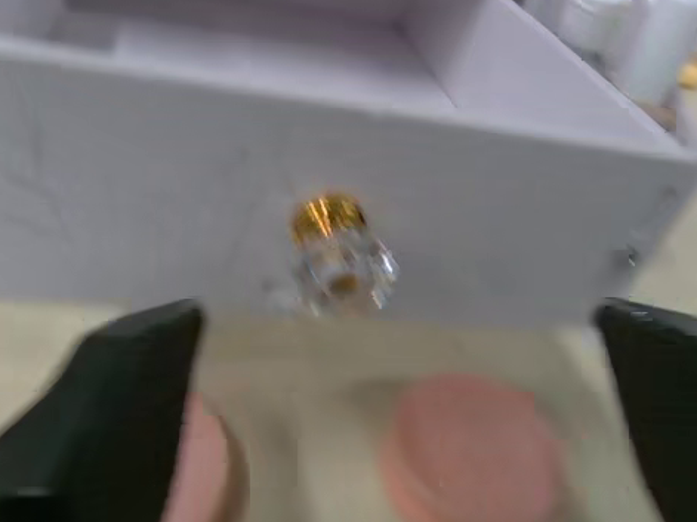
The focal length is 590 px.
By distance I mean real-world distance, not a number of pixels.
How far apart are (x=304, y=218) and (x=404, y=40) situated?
0.609 ft

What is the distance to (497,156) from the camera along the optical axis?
109mm

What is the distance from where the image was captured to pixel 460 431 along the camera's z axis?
173 millimetres

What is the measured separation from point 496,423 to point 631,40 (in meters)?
0.183

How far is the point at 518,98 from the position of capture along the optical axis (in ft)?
0.587

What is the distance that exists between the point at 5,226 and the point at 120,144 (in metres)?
0.027

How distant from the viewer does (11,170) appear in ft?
0.314

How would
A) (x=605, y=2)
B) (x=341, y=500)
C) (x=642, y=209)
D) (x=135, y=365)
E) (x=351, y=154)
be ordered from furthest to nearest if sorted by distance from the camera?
1. (x=605, y=2)
2. (x=341, y=500)
3. (x=642, y=209)
4. (x=351, y=154)
5. (x=135, y=365)

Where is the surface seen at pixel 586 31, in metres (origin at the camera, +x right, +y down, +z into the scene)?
(0.097, -0.093, 0.235)

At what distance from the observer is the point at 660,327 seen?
8.1cm

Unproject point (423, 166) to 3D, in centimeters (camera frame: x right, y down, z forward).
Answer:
(1.4, -1.7, 10.7)

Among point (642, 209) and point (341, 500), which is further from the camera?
point (341, 500)

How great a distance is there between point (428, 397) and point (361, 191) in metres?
0.099

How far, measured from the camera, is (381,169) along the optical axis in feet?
0.344

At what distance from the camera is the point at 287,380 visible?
0.188 m

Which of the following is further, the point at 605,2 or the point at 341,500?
the point at 605,2

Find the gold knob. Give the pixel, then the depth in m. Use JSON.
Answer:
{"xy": [335, 244], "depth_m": 0.098}

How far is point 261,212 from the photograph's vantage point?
10.2cm
